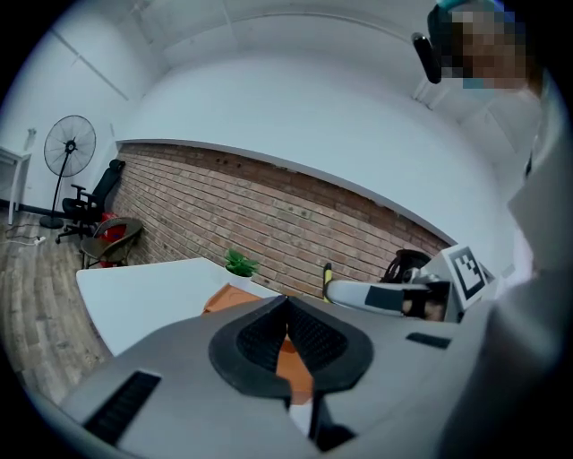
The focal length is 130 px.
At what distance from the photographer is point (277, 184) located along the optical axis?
2.750ft

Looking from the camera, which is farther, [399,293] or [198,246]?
[198,246]

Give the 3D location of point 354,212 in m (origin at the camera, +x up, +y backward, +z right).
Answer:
(0.103, -0.793, 0.423)

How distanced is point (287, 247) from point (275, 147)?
1.971 feet

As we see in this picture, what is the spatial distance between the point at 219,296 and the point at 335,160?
0.815 m

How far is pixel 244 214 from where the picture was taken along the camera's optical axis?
2.734 feet

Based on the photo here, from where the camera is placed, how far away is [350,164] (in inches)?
27.11

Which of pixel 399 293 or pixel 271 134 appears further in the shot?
pixel 271 134

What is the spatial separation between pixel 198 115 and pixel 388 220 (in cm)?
166.7

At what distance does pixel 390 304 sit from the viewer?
0.100m

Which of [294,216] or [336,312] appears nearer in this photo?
[336,312]

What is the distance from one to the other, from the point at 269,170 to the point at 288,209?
11.60 inches

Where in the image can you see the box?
(227, 298)

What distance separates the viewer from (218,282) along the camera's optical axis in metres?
0.512

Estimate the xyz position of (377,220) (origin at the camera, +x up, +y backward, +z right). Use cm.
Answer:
(5.4, -78.0, 58.7)

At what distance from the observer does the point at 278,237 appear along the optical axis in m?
0.807

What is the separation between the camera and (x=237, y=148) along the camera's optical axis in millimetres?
745

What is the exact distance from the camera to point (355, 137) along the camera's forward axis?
2.311ft
